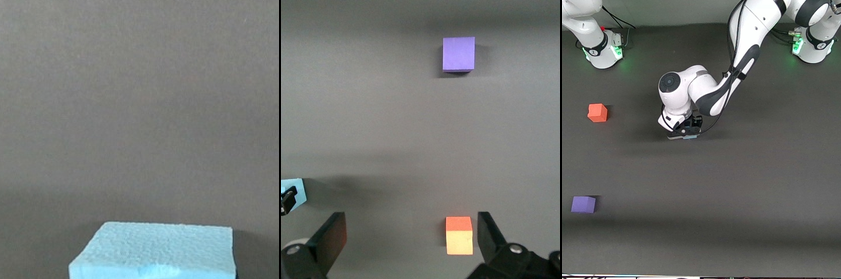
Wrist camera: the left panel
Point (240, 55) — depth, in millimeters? Point (240, 55) lies at roughly 179 mm from the camera.
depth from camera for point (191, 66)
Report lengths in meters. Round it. The camera sees point (191, 66) at a depth of 0.19 m.
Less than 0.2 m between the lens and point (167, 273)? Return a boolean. True
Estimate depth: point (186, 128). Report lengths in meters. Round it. The camera sees point (186, 128) at a depth of 0.19 m.
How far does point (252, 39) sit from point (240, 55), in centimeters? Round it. As the crow flies, point (240, 55) to point (252, 39) is 1 cm.
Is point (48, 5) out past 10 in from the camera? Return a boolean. False
